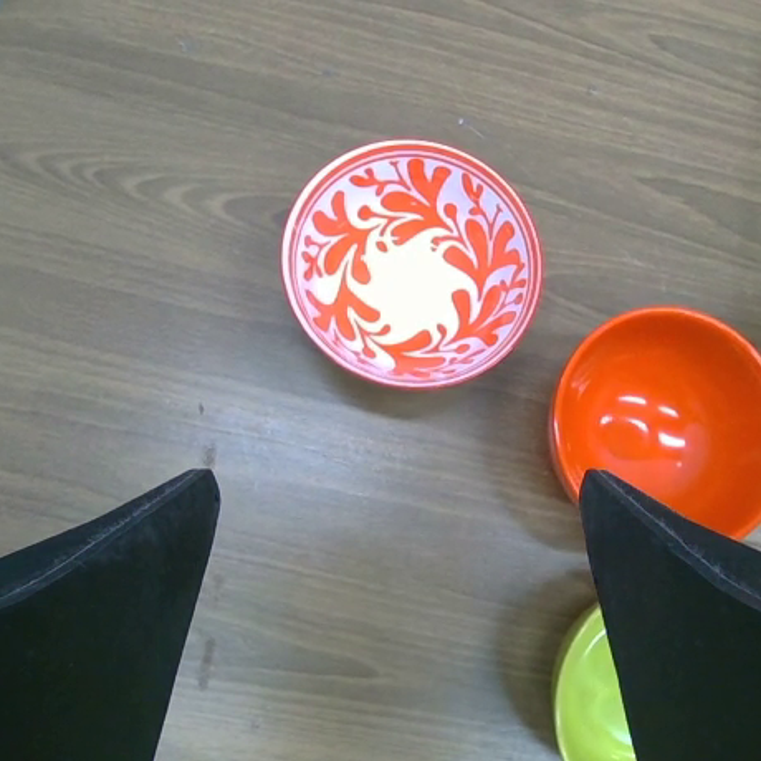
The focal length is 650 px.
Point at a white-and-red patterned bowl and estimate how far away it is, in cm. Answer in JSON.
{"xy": [411, 255], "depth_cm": 32.6}
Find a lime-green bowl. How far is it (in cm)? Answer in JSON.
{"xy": [594, 743], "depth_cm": 30.3}
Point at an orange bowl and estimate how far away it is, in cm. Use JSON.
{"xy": [669, 401], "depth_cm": 31.8}
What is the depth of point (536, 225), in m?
0.356
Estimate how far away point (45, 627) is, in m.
0.084
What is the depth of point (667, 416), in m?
0.318
